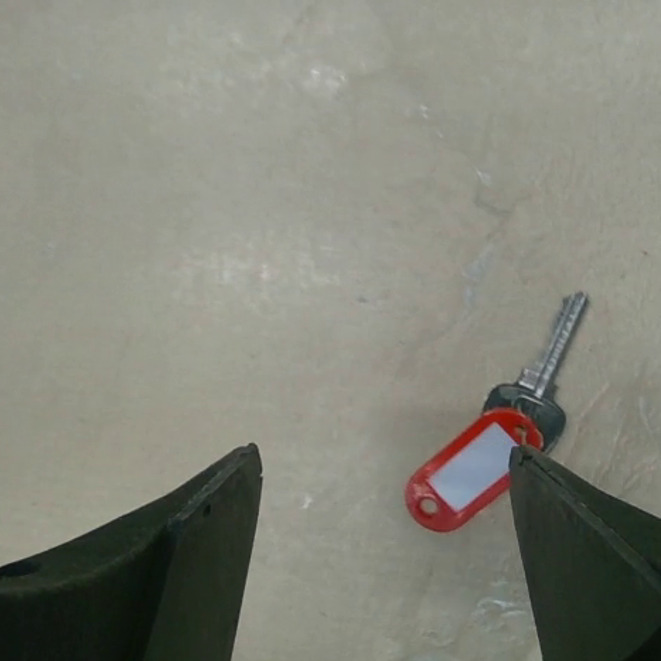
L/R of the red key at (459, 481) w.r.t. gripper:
right
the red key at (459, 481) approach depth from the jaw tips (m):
0.017
